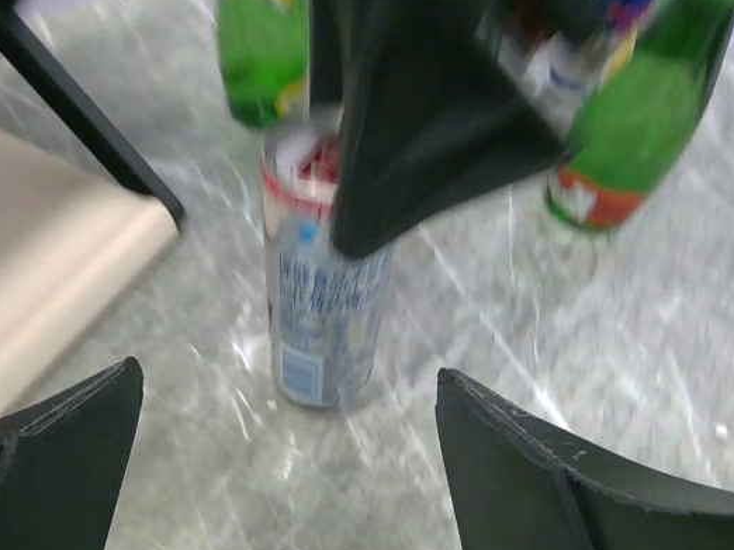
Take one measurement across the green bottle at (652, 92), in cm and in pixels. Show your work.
Actual span ≈ 5.5 cm
Edges: (619, 70), (697, 123)
Span in pixels = sqrt((697 - 619)^2 + (123 - 70)^2) = 94 px
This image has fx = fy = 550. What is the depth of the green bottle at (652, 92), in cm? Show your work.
Distance from the camera = focal length * actual span / span in pixels = 550 * 5.5 / 94 = 32.2 cm
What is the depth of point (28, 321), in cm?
28.7
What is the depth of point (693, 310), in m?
0.345
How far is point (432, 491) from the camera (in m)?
0.271
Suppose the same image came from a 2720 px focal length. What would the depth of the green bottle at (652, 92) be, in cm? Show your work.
Distance from the camera = focal length * actual span / span in pixels = 2720 * 5.5 / 94 = 159.1 cm
